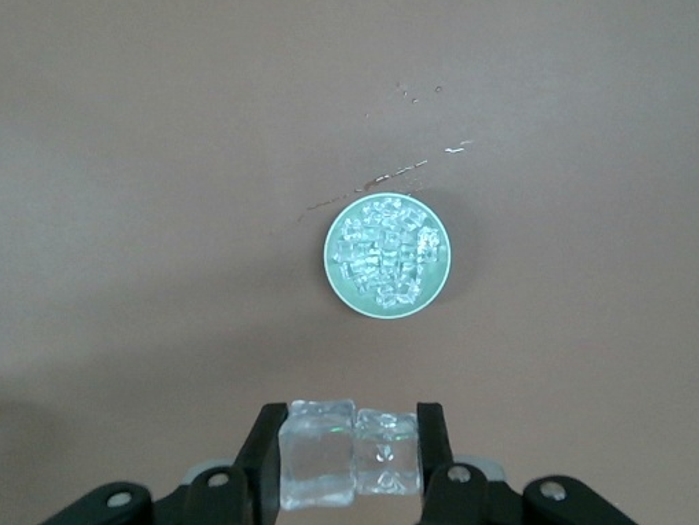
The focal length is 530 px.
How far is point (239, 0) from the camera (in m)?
0.590
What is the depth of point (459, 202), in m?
0.610
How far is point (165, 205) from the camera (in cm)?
61.5
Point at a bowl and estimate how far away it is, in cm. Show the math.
Location: (387, 257)
Endpoints: (323, 256), (451, 256)
Size in pixels = 451 - 323 = 128 px
Real size: about 13.7 cm
Depth = focal length * real size / size in pixels = 530 * 13.7 / 128 = 56.7 cm
